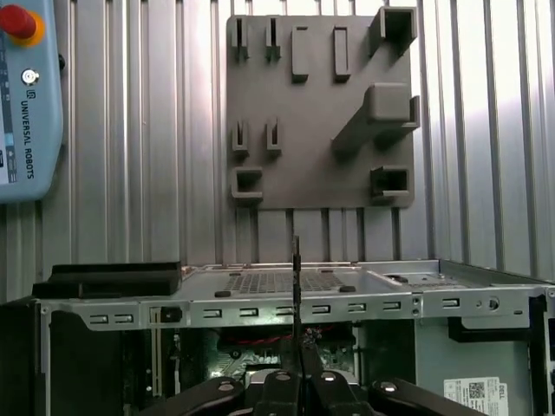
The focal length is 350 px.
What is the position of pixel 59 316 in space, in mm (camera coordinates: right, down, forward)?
(-142, 68, 222)

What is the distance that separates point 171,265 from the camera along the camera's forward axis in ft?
0.80

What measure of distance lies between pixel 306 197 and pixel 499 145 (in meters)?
0.23

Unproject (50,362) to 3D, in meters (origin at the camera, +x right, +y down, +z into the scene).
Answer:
(-0.142, 0.094, 0.213)

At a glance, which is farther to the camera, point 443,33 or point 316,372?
point 443,33

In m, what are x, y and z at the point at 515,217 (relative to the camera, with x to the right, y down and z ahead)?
(0.272, 0.006, 0.387)

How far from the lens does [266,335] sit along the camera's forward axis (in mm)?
218

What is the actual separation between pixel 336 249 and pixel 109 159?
0.886 feet

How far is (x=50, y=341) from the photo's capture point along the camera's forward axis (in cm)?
21.3

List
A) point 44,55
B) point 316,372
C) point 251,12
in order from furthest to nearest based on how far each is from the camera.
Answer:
point 251,12 → point 44,55 → point 316,372

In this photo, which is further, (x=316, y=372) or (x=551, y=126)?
(x=551, y=126)

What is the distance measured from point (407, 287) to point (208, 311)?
0.427ft

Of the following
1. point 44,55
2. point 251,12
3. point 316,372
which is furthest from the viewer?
point 251,12

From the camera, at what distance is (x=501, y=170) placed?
388 millimetres

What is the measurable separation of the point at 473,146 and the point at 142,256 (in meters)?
0.39

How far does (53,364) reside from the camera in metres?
0.22

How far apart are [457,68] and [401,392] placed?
40.2 cm

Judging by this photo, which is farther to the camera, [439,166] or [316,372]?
[439,166]

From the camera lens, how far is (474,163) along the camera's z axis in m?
0.39

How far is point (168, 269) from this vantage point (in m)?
0.24

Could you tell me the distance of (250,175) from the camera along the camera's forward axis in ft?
1.15

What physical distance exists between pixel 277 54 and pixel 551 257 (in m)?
0.38

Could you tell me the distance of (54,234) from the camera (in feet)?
1.23
